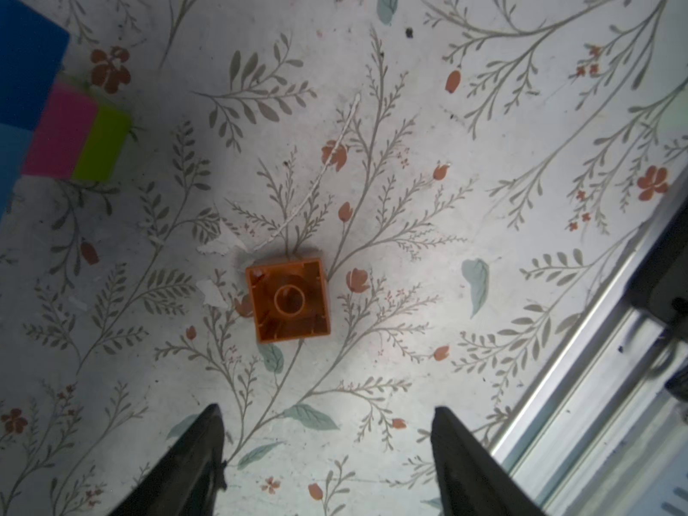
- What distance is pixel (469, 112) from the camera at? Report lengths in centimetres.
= 13
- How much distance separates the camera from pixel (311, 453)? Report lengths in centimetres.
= 16
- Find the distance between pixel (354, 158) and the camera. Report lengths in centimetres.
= 14
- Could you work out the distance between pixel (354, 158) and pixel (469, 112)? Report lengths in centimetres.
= 6
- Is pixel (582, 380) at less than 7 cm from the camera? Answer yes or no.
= No
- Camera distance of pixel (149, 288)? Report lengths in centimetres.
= 14
